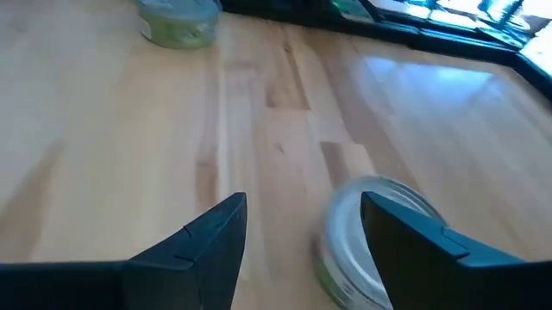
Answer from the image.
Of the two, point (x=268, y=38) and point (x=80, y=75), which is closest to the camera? point (x=80, y=75)
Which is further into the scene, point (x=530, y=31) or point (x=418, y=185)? point (x=530, y=31)
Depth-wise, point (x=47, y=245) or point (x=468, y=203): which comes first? point (x=47, y=245)
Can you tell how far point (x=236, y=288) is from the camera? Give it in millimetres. 157 mm
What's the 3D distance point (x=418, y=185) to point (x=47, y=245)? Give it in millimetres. 265 mm
